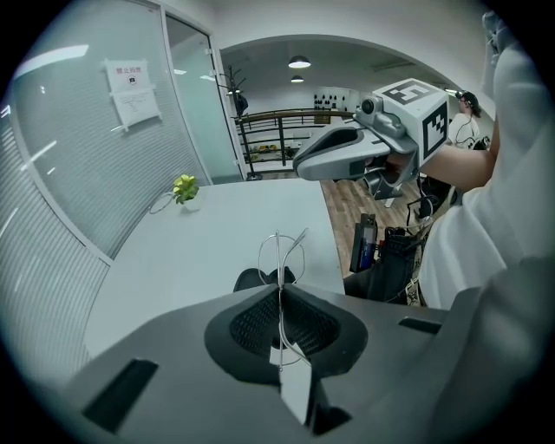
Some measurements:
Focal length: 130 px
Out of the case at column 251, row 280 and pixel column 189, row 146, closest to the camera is the case at column 251, row 280.
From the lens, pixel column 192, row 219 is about 49 centimeters away.
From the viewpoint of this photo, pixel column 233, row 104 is 142 centimeters away.
